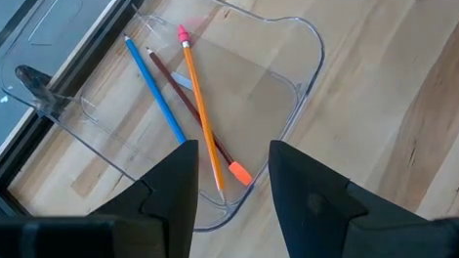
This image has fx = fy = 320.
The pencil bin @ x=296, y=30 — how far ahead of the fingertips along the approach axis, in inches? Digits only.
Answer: 10.0
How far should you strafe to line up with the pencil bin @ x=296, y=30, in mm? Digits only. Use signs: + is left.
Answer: -83
